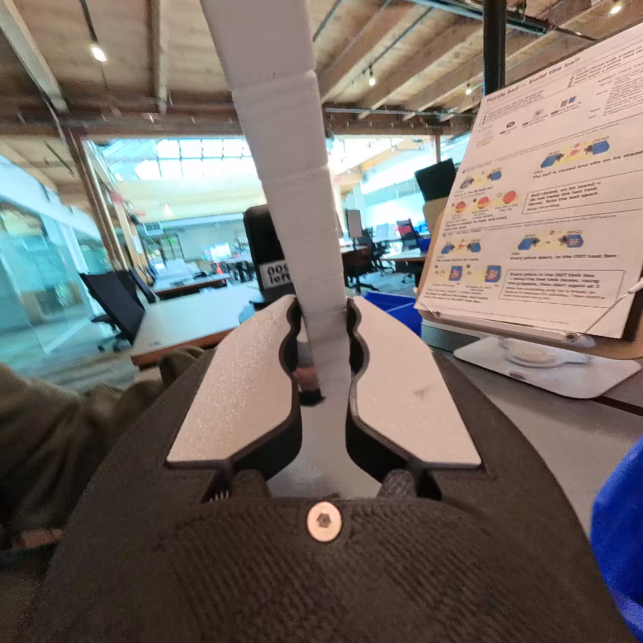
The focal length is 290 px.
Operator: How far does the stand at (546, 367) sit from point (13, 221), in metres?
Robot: Close to 6.735 m.
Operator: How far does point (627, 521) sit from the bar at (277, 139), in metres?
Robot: Close to 0.275 m.
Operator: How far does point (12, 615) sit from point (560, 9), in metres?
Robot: Close to 6.530 m.
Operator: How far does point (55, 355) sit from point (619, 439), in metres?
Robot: Close to 5.643 m.
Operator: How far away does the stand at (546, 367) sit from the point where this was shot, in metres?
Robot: Its depth is about 0.470 m.
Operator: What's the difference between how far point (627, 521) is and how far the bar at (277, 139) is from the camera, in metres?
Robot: Approximately 0.097 m.
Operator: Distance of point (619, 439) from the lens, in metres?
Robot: It's roughly 0.320 m from the lens.
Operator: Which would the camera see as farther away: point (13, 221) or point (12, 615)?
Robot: Point (13, 221) is further away.
